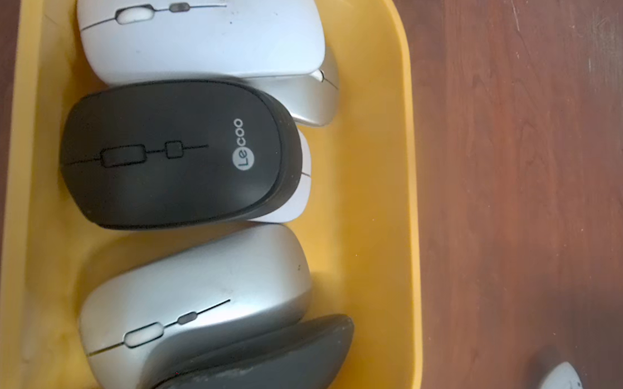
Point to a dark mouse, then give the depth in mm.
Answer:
(263, 380), 164 mm

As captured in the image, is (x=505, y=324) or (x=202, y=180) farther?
(x=505, y=324)

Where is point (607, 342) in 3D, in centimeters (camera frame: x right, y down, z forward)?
(32.0, 15.0, 37.2)

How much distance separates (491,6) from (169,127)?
1.113 ft

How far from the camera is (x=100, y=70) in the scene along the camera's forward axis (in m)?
0.167

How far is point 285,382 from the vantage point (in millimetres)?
170

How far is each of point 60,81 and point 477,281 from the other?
0.297 meters

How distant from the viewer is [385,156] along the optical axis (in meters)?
0.209

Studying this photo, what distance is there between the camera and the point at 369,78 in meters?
0.222

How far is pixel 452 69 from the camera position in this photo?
31.9 cm

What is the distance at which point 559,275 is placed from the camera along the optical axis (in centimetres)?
34.9

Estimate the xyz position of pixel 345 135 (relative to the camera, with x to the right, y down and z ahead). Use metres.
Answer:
(0.023, -0.035, 0.241)

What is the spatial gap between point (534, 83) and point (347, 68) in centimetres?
25.2

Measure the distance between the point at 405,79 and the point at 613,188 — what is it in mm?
386

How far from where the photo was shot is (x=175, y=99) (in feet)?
0.515

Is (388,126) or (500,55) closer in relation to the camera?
(388,126)

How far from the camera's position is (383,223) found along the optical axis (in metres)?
0.207

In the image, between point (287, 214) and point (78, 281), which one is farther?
point (287, 214)
